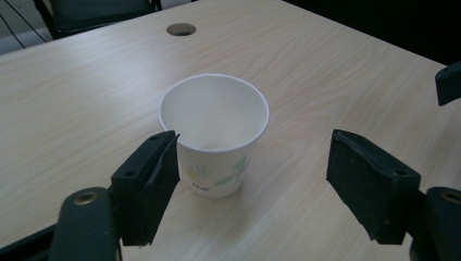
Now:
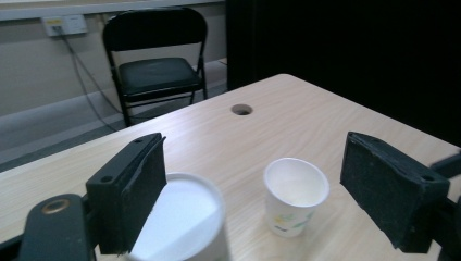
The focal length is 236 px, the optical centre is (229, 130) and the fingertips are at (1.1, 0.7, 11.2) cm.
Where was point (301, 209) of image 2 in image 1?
[221, 155]
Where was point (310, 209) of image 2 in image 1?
[238, 153]
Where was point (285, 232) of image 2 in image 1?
[207, 191]
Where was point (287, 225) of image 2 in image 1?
[206, 182]
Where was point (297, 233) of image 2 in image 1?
[231, 191]
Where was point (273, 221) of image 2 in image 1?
[188, 177]
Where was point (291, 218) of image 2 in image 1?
[206, 171]
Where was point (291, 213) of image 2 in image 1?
[205, 164]
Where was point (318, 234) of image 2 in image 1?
[262, 190]
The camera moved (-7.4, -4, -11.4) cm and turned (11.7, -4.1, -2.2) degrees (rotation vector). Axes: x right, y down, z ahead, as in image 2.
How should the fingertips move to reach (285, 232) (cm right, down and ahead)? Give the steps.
Same point in image 1: (207, 191)
Lens distortion: small
With the camera's turn undone = (207, 191) rotated by (-11.7, 4.1, 2.2) degrees = (219, 245)
Disparity in x = 219 - 285 = -66 px
Pixels from centre = 219 - 229 = -10 px
Depth = (focal length * move right - pixels from centre * move ahead) / disparity = (236 * (-7.4) - (-10) * (-11.4)) / (-66) = (-1746.4 - 114) / (-66) = -1860.4 / (-66) = 28.2 cm
Right of the camera = (x - centre x) * depth / focal length = (285 - 229) * 28.2 / 236 = 6.7 cm
Down from the camera = (y - centre y) * depth / focal length = (232 - 130) * 28.2 / 236 = 12.2 cm
Offset = (right, down, depth) - fingertips = (6.7, 12.2, 28.2) - (1.1, 0.7, 11.2) = (5.6, 11.5, 17.0) cm
Would the fingertips close on that exact spot? no
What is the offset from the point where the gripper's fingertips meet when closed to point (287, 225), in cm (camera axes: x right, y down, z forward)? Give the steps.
Same point in image 1: (206, 182)
Lens distortion: small
With the camera's turn undone = (206, 182) rotated by (-11.7, 4.1, 2.2) degrees = (219, 235)
Disparity in x = 219 - 287 = -68 px
Pixels from centre = 219 - 229 = -10 px
Depth = (focal length * move right - pixels from centre * move ahead) / disparity = (236 * (-7.4) - (-10) * (-11.4)) / (-68) = (-1746.4 - 114) / (-68) = -1860.4 / (-68) = 27.4 cm
Right of the camera ≈ 6.8 cm
Down from the camera ≈ 11.2 cm
Offset = (right, down, depth) - fingertips = (6.8, 11.2, 27.4) - (1.1, 0.7, 11.2) = (5.7, 10.5, 16.2) cm
Would the fingertips close on that exact spot? no
